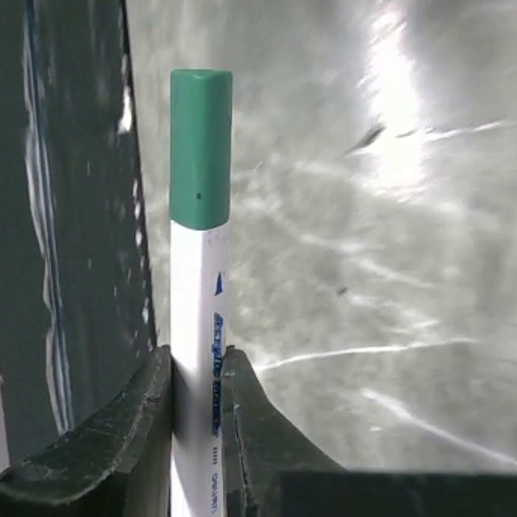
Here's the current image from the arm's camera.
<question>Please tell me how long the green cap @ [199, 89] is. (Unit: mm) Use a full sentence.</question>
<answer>The real-world length of the green cap @ [199, 89] comes to approximately 33 mm.</answer>
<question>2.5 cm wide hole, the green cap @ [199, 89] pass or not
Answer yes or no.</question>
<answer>yes</answer>
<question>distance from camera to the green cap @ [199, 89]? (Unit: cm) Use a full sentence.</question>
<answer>The green cap @ [199, 89] has a depth from the camera of 11.3 cm.</answer>
